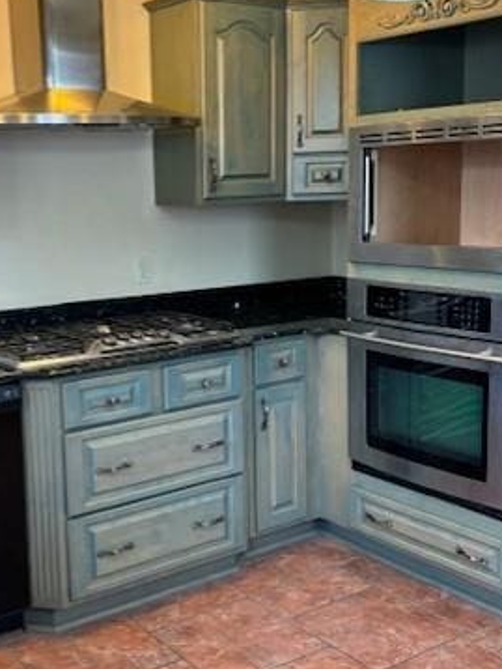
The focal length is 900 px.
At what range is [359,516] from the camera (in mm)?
3578

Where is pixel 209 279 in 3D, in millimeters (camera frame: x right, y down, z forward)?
(-183, -243, 3965)

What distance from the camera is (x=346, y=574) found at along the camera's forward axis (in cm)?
345

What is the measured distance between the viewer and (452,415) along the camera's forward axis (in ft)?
10.4

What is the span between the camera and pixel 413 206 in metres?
3.44

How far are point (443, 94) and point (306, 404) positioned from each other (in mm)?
1327

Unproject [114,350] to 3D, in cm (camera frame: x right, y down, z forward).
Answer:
(-46, 5, 301)

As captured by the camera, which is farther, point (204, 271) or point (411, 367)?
point (204, 271)

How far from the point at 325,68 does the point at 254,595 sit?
6.79 feet

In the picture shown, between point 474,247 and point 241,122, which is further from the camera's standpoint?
point 241,122

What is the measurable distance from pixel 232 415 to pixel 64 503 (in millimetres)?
716

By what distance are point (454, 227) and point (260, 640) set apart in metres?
1.68

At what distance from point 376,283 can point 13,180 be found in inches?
55.7

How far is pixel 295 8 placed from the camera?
3617mm

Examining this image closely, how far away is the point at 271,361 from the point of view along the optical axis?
348 cm

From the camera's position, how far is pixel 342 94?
366 cm

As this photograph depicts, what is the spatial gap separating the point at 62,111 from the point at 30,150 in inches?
17.9

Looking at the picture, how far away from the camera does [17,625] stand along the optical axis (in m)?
2.99

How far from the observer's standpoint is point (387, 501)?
3.45 m

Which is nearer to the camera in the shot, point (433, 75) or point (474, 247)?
point (474, 247)

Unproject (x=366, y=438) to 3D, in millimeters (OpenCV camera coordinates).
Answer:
(441, 398, 3490)
